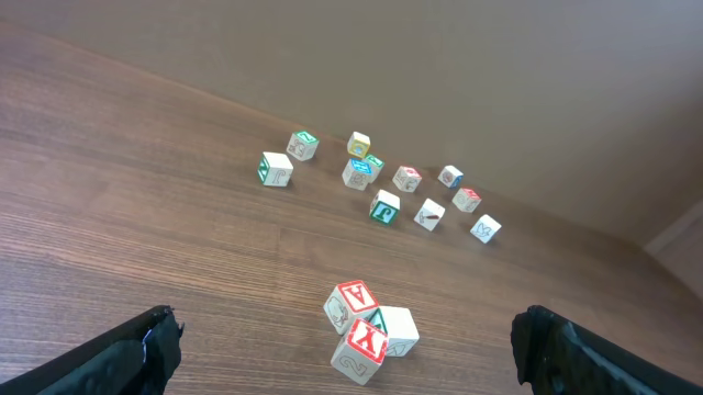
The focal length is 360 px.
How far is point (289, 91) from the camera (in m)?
0.565
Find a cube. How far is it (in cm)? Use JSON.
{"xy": [359, 352], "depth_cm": 25.4}
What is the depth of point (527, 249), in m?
0.585
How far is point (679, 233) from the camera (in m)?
0.832
